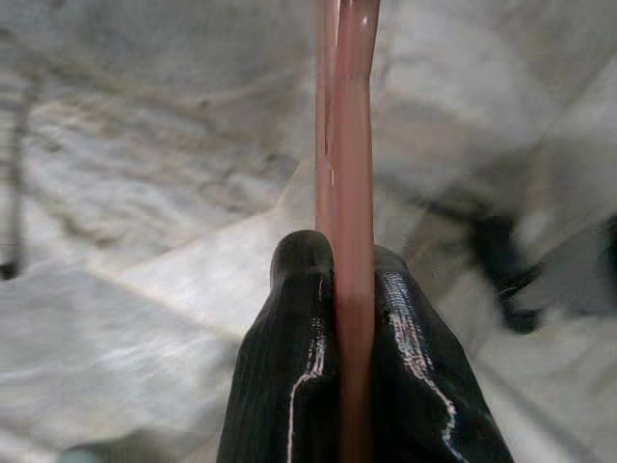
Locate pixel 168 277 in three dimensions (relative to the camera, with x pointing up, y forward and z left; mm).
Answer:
(-73, 634, 234)

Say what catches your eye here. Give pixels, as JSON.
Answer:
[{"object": "thin pink hanger", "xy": [345, 194]}]

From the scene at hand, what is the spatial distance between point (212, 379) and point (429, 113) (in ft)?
1.847

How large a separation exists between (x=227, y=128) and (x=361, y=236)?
609 mm

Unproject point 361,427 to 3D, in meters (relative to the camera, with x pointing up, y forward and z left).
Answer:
(-0.030, 0.060, -0.008)

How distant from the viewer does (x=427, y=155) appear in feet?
2.102

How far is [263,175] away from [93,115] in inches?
11.66

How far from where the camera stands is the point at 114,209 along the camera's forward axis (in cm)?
63.4

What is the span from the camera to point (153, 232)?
634mm

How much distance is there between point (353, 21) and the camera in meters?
0.069

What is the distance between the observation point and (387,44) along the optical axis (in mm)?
636

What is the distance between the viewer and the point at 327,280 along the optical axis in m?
0.070

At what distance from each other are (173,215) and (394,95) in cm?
41.2

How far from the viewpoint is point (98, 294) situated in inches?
24.99

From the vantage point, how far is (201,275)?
2.080ft
